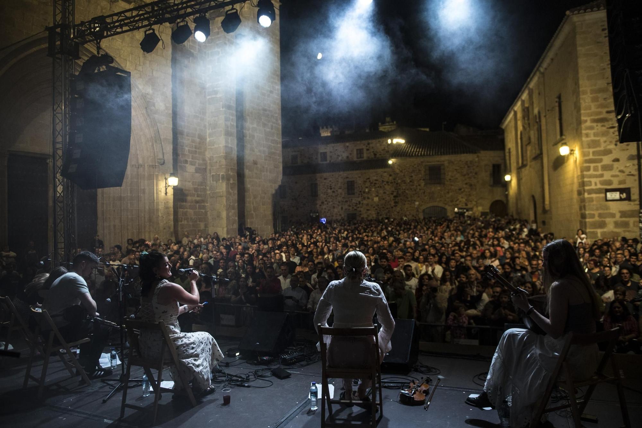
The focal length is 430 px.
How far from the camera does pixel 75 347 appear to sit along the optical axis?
5051 millimetres

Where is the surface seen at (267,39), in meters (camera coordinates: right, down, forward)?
(-1.85, -6.02, 14.89)

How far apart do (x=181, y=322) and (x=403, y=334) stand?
8.09ft

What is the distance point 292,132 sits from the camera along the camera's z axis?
35.6m

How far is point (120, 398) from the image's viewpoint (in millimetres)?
3713

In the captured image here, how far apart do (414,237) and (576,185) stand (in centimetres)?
472

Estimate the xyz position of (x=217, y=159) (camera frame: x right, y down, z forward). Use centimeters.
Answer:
(-315, -165, 1312)

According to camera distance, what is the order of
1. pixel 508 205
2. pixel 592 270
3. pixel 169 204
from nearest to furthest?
pixel 592 270 < pixel 169 204 < pixel 508 205

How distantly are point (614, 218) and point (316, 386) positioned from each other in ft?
31.1

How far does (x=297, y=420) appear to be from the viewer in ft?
10.7

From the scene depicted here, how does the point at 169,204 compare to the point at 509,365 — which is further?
the point at 169,204

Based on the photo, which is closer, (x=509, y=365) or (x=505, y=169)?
(x=509, y=365)

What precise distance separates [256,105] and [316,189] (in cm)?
1565

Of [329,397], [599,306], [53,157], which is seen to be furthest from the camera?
[53,157]

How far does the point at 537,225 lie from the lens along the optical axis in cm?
1706

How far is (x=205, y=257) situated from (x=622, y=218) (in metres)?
9.53

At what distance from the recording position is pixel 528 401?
2.76 meters

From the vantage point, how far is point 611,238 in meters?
10.0

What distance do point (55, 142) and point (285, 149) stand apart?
25.5m

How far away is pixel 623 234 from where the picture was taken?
32.6 feet

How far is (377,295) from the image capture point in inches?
125

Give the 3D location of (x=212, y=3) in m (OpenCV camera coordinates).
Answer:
(-2.98, -5.78, 11.81)

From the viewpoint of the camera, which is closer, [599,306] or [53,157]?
[599,306]
